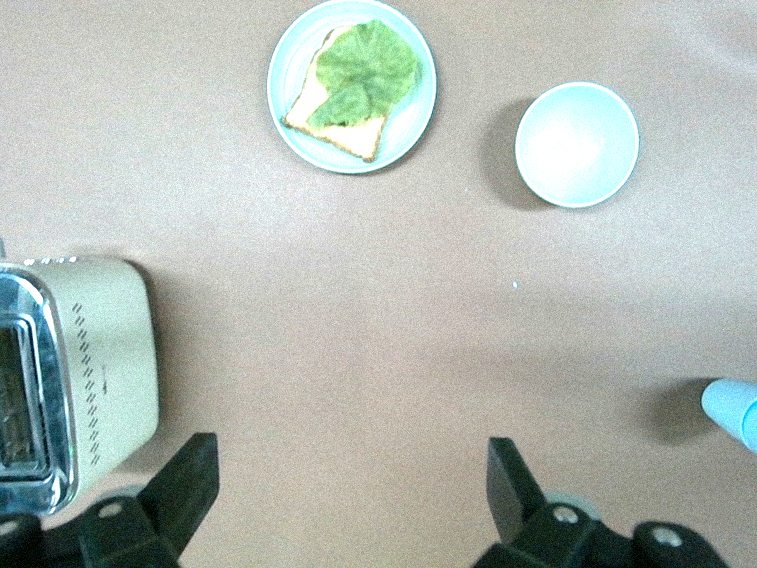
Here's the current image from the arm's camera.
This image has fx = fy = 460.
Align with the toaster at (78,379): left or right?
left

